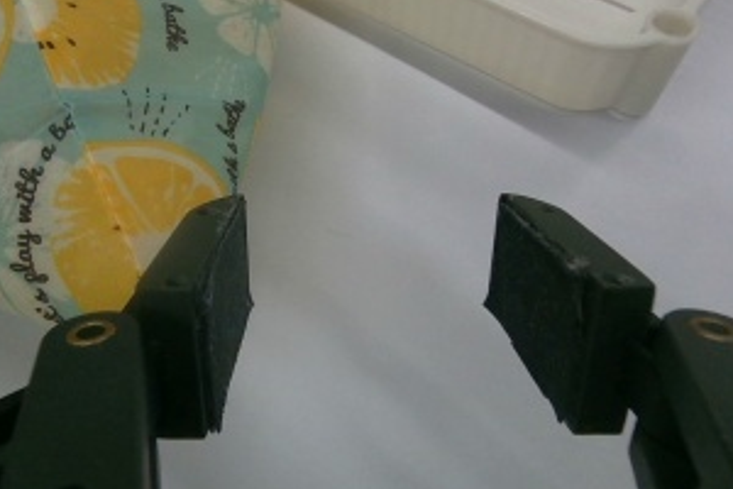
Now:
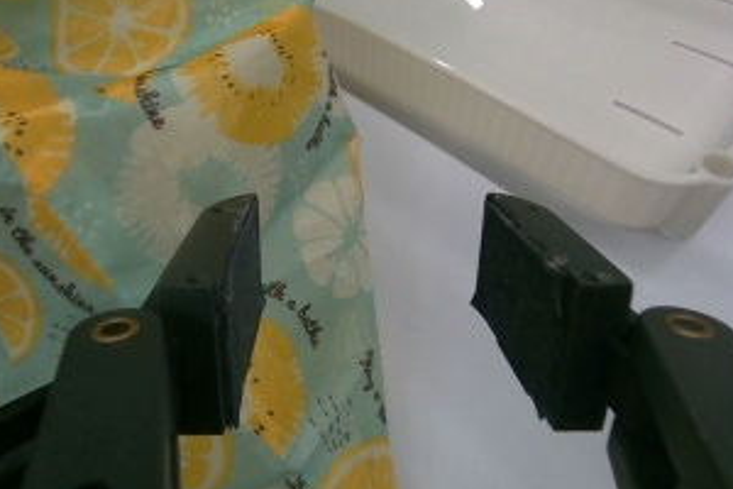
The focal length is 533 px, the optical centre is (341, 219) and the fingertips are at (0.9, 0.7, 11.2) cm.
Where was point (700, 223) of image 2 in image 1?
[654, 97]
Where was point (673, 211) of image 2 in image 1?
[623, 85]
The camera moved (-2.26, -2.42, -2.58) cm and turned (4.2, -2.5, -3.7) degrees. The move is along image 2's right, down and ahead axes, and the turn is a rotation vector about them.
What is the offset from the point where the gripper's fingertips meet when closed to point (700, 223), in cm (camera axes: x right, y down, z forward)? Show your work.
Same point in image 1: (654, 97)
Lens distortion: small
With the camera's turn undone = (654, 97) rotated by (-4.2, 2.5, 3.7) degrees = (688, 156)
Shift in y = 156 - 223 = -67 px
Pixels from centre = 156 - 219 = -63 px
Depth = (focal length × move down - pixels from centre × move ahead) / shift = (533 × (-2.42) - (-63) × (-2.58)) / (-67) = (-1289.86 - 162.54) / (-67) = -1452.4 / (-67) = 21.7 cm
Right of the camera ≈ 14.8 cm
Down from the camera ≈ 0.2 cm
From the fingertips = (right, down, depth) - fingertips = (14.8, 0.2, 21.7) - (0.9, 0.7, 11.2) = (13.9, -0.5, 10.5) cm
Is that point where the fingertips would close? no
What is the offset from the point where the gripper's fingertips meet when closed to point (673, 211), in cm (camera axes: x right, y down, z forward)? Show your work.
Same point in image 1: (623, 85)
Lens distortion: small
With the camera's turn undone = (623, 85) rotated by (-4.2, 2.5, 3.7) degrees = (656, 142)
Shift in y = 142 - 211 = -69 px
Pixels from centre = 142 - 219 = -77 px
Depth = (focal length × move down - pixels from centre × move ahead) / shift = (533 × (-2.42) - (-77) × (-2.58)) / (-69) = (-1289.86 - 198.66) / (-69) = -1488.52 / (-69) = 21.6 cm
Right of the camera = (x - centre x) × depth / focal length = (673 - 341) × 21.6 / 533 = 13.5 cm
Down from the camera = (y - centre y) × depth / focal length = (211 - 219) × 21.6 / 533 = -0.3 cm
From the fingertips = (right, down, depth) - fingertips = (13.5, -0.3, 21.6) - (0.9, 0.7, 11.2) = (12.6, -1.0, 10.4) cm
Is that point where the fingertips would close? no
